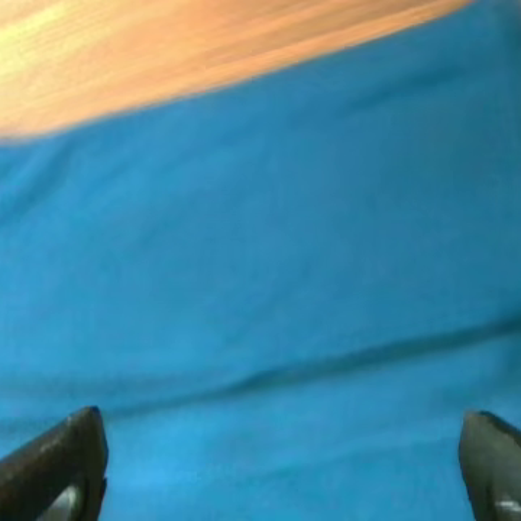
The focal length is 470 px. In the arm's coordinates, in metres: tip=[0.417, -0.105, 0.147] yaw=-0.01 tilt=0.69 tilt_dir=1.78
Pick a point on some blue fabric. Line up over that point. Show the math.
Blue fabric: pixel (267, 265)
Where the gripper would land: (348, 398)
Gap right in the picture ≈ -0.046 m
Gap up in the picture ≈ 0.074 m
Picture right, in the arm's axes = (cos(yaw), sin(yaw)) = (cos(-0.01), sin(-0.01)) = (1.000, -0.010)
Picture up, in the arm's axes = (-sin(yaw), cos(yaw)) = (0.010, 1.000)
Move = gap right × picture right + gap up × picture up = -0.046 × (1.000, -0.010) + 0.074 × (0.010, 1.000) = (-0.045, 0.074) m
Goal = tip + move = (0.417, -0.105) + (-0.045, 0.074) = (0.372, -0.031) m
Distance to move = √((-0.045)² + 0.074²) = 0.087 m
Lined up to begin with (within 0.02 m)? 0.087 ≥ 0.02, so no
